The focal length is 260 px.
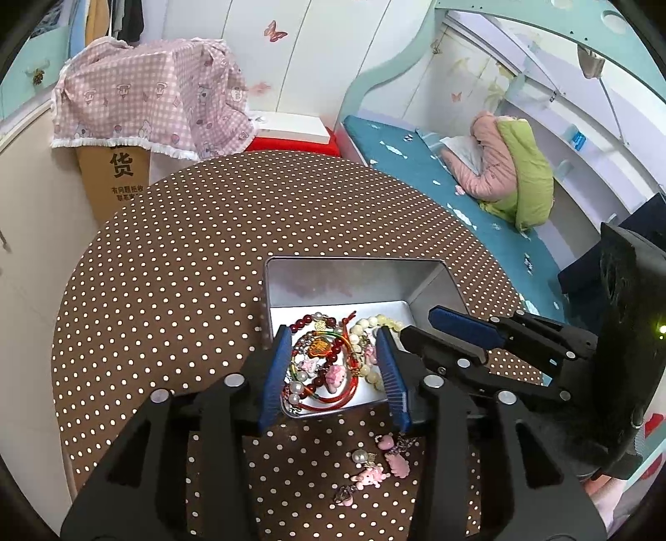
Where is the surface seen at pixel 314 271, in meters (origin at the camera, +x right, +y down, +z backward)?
(-0.012, 0.003, -0.172)

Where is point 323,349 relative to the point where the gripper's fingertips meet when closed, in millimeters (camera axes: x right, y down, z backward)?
(-7, 27, -57)

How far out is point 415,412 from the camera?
0.214 ft

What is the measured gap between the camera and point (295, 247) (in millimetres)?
255

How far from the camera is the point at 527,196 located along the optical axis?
38.90 inches

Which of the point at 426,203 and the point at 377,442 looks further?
the point at 426,203

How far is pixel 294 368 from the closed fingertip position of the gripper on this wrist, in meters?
0.064

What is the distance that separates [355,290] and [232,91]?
3.895 feet

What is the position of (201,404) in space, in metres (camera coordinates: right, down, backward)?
(-0.043, 0.045, -0.067)

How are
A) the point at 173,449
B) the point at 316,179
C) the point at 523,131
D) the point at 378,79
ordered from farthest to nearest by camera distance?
the point at 378,79 → the point at 523,131 → the point at 316,179 → the point at 173,449

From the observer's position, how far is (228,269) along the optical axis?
0.711ft

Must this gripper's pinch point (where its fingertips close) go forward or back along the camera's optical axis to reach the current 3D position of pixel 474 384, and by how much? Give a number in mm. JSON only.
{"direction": "back", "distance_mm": 36}

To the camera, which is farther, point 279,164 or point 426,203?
point 426,203

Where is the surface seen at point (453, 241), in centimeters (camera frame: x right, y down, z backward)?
(17.8, -4.0, -34.9)

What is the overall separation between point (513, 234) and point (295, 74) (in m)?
1.472

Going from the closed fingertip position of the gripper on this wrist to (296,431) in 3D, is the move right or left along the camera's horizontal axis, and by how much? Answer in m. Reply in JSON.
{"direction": "left", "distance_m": 0.025}

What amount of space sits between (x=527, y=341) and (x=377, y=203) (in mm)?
269

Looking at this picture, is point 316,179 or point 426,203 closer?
point 316,179

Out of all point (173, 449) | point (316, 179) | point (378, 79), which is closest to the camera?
point (173, 449)

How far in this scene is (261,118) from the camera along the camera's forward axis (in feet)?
3.804

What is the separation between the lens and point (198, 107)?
0.796m

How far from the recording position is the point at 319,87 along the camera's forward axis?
1.197m

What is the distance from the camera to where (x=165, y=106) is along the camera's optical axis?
0.497m

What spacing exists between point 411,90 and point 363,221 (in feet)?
4.896

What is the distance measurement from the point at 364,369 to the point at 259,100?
149.9 cm

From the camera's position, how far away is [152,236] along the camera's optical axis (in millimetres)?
209

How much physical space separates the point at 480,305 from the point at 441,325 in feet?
0.517
